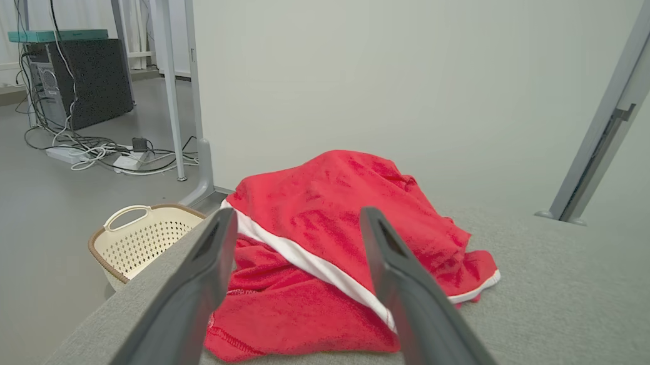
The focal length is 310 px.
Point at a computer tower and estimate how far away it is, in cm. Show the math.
Location: (96, 60)
Opposite edges: (74, 41), (86, 126)
Size in pixels = √((86 − 74)² + (126 − 41)²) = 86 px
True size ≈ 40.5 cm
Depth = focal length × true size / size in pixels = 310 × 40.5 / 86 = 146.0 cm
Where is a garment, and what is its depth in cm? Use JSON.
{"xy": [301, 307], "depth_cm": 21.7}
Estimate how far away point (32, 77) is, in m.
1.438
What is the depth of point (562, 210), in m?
0.690
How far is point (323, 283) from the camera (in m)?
0.227
